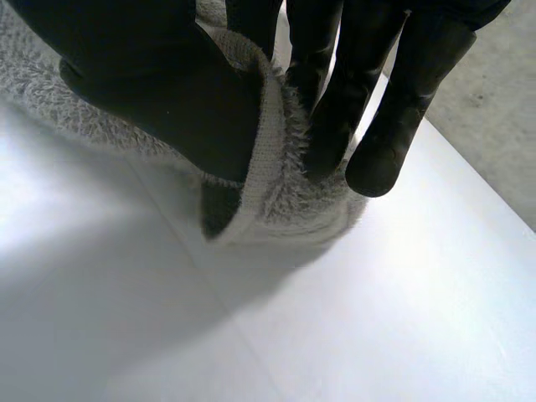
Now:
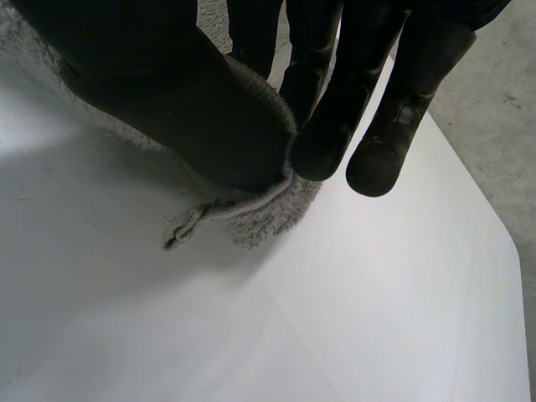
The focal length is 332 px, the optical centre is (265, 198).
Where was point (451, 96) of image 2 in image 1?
[529, 182]
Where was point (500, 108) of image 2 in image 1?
out of view
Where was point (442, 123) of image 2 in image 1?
[522, 210]
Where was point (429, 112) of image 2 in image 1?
[504, 199]
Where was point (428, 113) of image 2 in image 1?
[503, 200]
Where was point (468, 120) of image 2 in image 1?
out of view
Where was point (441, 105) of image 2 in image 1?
[518, 192]
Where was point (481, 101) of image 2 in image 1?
out of view
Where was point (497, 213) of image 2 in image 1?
out of view
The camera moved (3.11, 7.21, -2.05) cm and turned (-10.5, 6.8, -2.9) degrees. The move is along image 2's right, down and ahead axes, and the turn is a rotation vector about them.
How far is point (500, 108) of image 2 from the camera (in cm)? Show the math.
Same point in image 1: out of view, so can't triangulate
Estimated depth ~ 52.6 cm
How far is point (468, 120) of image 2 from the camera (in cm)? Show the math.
Same point in image 1: out of view, so can't triangulate
Estimated depth ~ 55.6 cm
